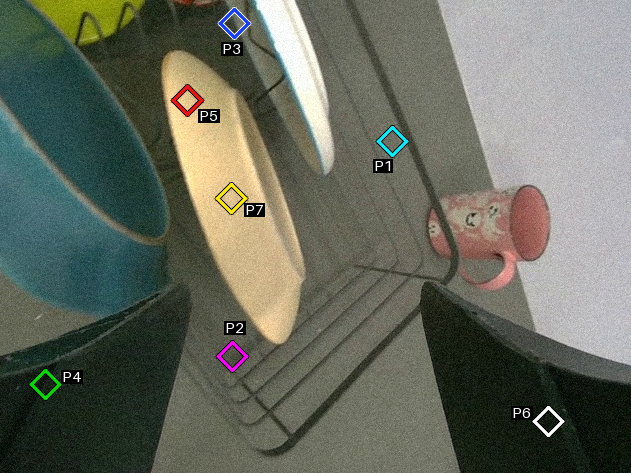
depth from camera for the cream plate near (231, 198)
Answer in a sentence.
From the lens, the cream plate near (231, 198) is about 0.185 m away.
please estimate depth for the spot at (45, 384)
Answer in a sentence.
The camera sees the spot at (45, 384) at a depth of 0.068 m.
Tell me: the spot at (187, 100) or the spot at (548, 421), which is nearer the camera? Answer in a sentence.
The nearer to the camera, of the spot at (187, 100) and the spot at (548, 421), is the spot at (548, 421).
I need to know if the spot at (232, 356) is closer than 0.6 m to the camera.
Yes
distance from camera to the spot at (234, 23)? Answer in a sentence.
Looking through the camera, the spot at (234, 23) is about 0.361 m away.
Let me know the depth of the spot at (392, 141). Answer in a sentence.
Seen from the camera, the spot at (392, 141) lies at a depth of 0.479 m.
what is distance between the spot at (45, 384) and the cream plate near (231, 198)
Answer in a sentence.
The vector from the spot at (45, 384) to the cream plate near (231, 198) has a length of 0.126 m.
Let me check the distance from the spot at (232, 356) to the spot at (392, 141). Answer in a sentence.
The distance separating the spot at (232, 356) and the spot at (392, 141) is roughly 0.312 m.
